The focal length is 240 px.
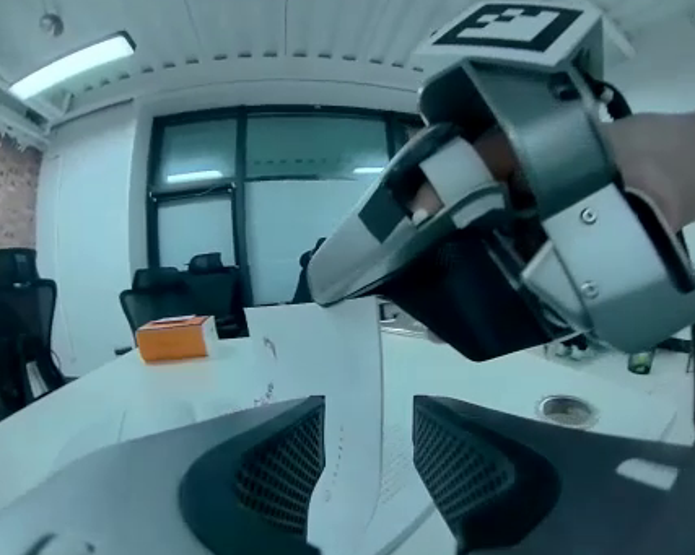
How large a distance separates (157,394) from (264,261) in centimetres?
206.5

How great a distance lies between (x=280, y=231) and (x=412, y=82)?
79.28 inches

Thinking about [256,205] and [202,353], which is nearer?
[202,353]

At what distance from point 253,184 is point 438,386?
7.966ft

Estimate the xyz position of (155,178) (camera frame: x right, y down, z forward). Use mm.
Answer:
(-1895, -967, 1997)

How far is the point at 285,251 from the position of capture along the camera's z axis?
90.42 inches

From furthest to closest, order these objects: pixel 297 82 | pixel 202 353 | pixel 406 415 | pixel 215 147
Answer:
1. pixel 215 147
2. pixel 297 82
3. pixel 202 353
4. pixel 406 415

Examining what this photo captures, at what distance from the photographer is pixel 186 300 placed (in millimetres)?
1490

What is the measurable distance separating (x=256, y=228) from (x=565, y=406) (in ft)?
7.899

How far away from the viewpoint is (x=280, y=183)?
7.441ft

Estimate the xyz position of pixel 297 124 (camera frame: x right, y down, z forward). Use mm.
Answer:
(-538, -1571, 2274)

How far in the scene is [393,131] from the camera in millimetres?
2418

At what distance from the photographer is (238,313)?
2.115m

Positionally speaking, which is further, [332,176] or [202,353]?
[332,176]

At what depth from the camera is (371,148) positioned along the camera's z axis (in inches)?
95.34

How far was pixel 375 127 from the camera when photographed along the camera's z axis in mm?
2423

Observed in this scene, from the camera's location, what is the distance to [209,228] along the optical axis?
2.132 metres

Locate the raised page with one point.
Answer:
(352, 378)
